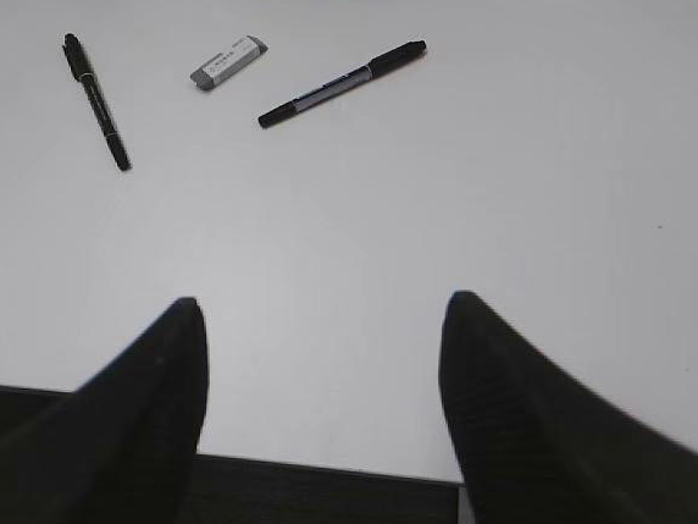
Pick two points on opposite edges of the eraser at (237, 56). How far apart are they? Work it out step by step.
Physical size ~ 6.0 cm
Edge pixels: (196, 84), (260, 41)
Size in pixels = sqrt((260 - 196)**2 + (84 - 41)**2) = 77 px
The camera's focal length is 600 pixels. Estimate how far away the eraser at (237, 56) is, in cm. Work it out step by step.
Distance = focal length * physical size / size in pixels = 600 * 6.0 / 77 = 46.8 cm
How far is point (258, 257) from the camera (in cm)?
37.2
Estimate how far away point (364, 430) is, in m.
0.318
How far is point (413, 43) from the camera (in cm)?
44.6
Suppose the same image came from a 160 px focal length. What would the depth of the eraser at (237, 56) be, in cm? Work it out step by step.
Distance = focal length * physical size / size in pixels = 160 * 6.0 / 77 = 12.5 cm
